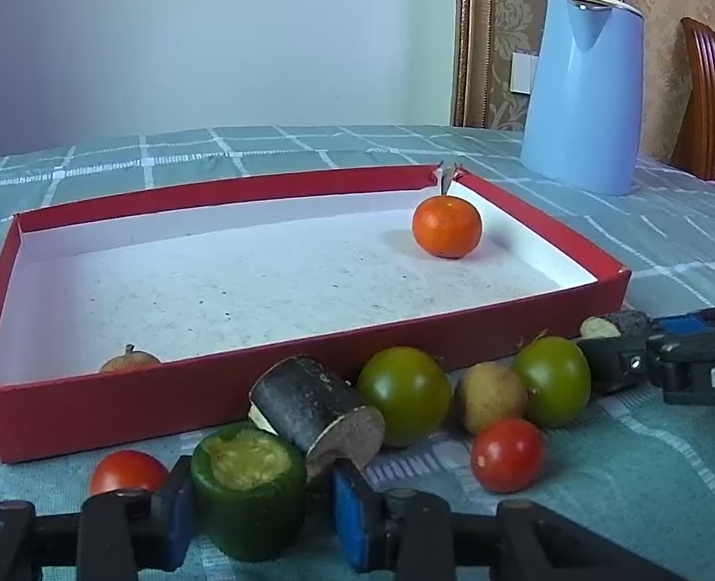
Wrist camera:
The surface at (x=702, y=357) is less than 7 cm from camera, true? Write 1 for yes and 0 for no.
0
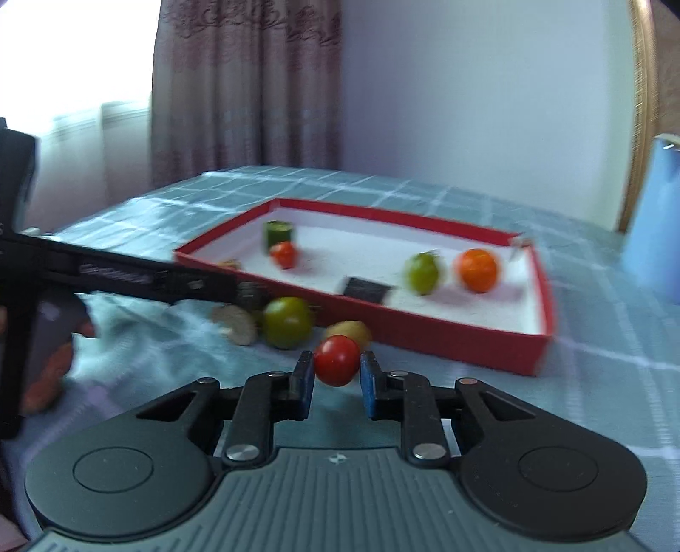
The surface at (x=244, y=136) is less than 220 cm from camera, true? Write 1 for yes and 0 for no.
1
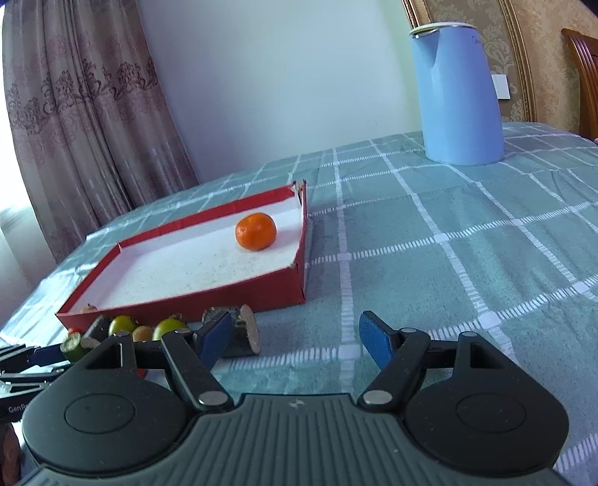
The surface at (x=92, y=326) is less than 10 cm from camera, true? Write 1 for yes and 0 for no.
0
